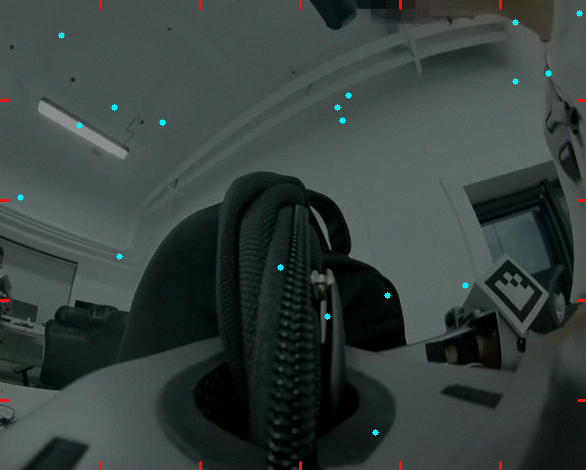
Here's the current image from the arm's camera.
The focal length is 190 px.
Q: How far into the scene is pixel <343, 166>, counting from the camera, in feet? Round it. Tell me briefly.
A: Roughly 4 feet from the viewpoint.
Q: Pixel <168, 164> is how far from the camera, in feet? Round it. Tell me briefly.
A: Estimated at 7 feet.
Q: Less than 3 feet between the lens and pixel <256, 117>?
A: no
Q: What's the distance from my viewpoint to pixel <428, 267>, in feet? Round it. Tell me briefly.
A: The camera is 3 feet from pixel <428, 267>.
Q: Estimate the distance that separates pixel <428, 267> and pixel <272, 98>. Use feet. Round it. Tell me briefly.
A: About 5 feet.
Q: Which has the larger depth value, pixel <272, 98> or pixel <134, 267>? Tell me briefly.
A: Pixel <134, 267> sits farther back.
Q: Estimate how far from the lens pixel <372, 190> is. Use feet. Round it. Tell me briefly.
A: Close to 4 feet.
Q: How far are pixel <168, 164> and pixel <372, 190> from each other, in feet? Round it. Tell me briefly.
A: It comes to 9 feet.
